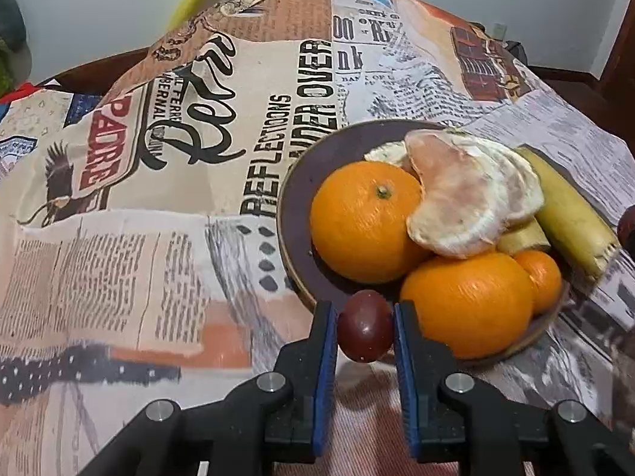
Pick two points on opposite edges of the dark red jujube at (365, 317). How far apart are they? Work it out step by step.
Real size ≈ 2.5 cm
Edge pixels: (365, 290), (365, 363)
Size in pixels = 363 - 290 = 73 px
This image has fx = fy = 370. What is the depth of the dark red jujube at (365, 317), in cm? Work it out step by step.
Depth = focal length · real size / size in pixels = 370 · 2.5 / 73 = 12.7 cm
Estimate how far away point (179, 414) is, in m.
0.065
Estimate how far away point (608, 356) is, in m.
0.179
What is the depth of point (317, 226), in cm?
18.1
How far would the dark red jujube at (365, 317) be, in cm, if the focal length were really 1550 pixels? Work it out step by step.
Depth = focal length · real size / size in pixels = 1550 · 2.5 / 73 = 53.1 cm
